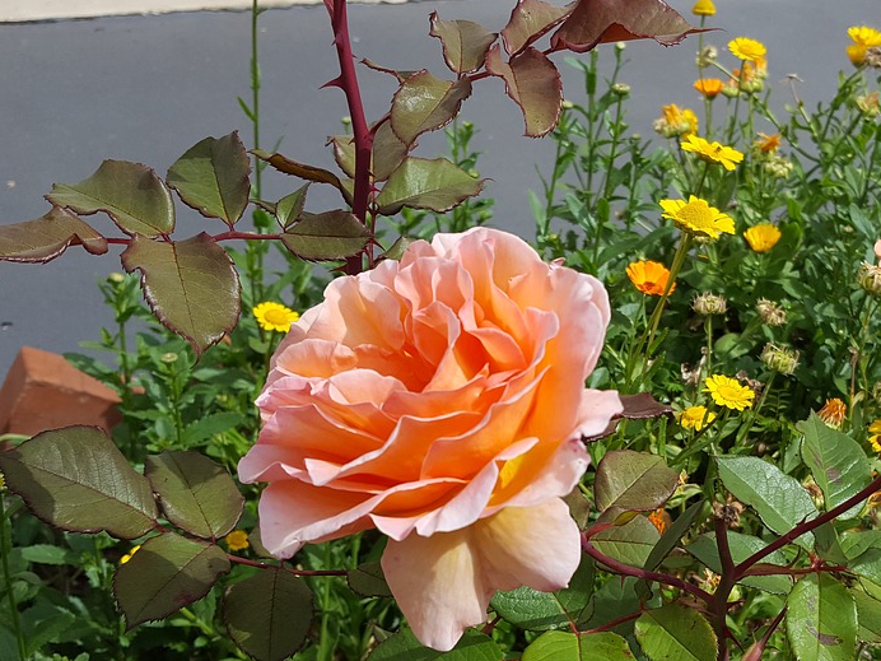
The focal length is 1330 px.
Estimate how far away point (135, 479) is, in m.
0.448
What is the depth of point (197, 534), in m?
0.448
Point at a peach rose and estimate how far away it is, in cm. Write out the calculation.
Pixel: (439, 423)
Edges: (383, 573), (514, 237)
Size in the image = sqrt((514 - 383)^2 + (573 - 237)^2) = 361 px
Physical size: about 9.9 cm
Distance = focal length * physical size / size in the image = 1330 * 9.9 / 361 = 36.5 cm
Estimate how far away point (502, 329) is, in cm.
37.4
